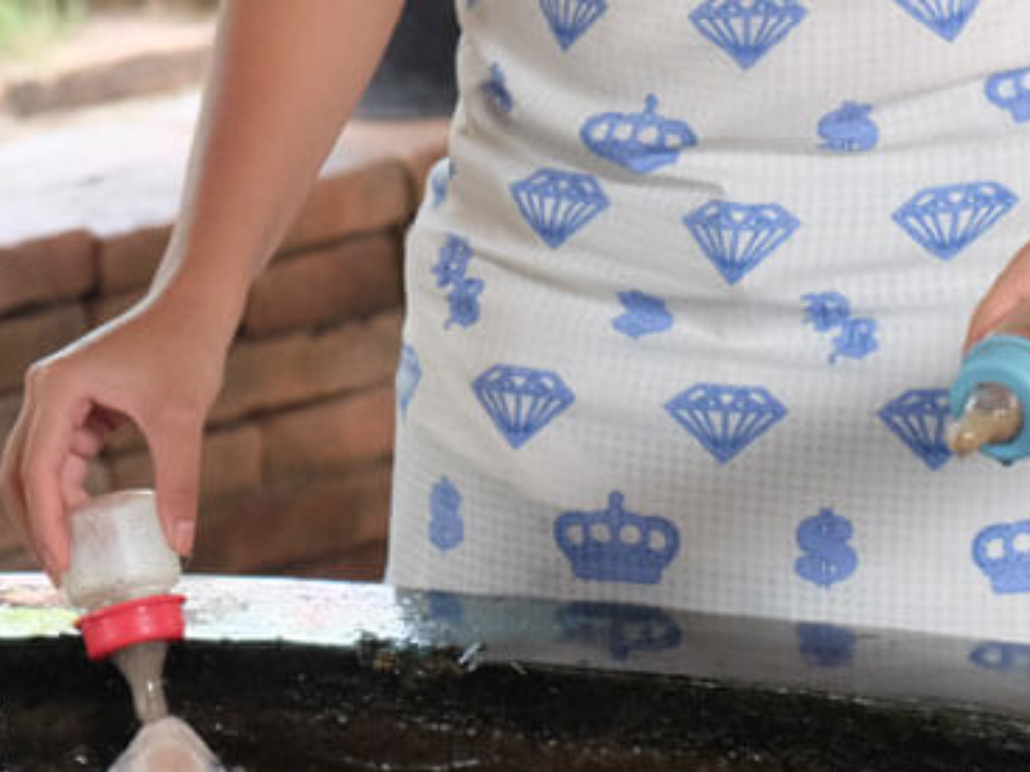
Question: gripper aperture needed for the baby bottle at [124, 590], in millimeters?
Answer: I'd put it at 45 mm.

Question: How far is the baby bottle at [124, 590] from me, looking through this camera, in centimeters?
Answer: Close to 189.4 cm.

